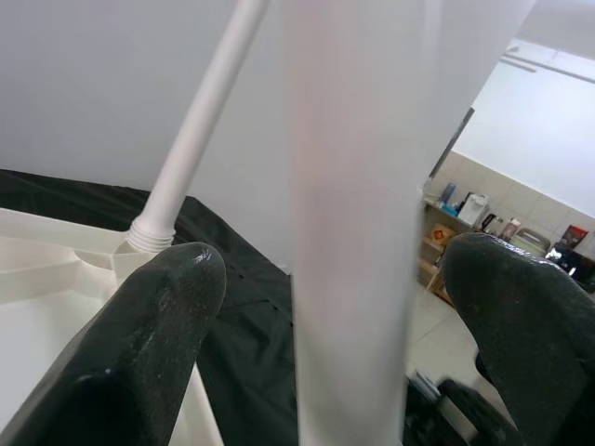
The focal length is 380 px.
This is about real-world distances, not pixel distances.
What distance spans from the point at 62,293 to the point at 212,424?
7.41 inches

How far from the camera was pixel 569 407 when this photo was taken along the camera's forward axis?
6.2 cm

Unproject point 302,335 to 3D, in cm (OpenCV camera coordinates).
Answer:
(0.0, 2.8, 9.4)

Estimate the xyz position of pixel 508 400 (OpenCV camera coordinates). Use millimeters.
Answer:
(42, 36, 76)

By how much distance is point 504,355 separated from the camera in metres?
0.076

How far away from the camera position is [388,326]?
92 mm

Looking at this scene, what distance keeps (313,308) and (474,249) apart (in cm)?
4.0

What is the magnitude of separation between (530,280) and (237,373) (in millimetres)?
344

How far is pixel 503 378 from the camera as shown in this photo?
0.254ft

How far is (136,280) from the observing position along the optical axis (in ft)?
0.240

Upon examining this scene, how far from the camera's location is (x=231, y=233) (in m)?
0.672

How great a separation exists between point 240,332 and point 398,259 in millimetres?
373

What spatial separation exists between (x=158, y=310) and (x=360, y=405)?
0.057m

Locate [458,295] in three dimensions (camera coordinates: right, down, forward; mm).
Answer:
(40, 18, 95)

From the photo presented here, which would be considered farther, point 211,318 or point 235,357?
point 235,357

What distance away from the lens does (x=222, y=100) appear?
416 millimetres

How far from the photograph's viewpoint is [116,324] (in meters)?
0.061

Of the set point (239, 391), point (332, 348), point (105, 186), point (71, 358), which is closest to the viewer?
point (71, 358)

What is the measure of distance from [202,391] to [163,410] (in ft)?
0.858

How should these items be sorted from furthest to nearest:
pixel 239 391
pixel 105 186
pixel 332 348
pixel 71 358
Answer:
pixel 105 186
pixel 239 391
pixel 332 348
pixel 71 358

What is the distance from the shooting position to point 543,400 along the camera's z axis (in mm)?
66

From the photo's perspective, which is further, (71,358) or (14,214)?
(14,214)
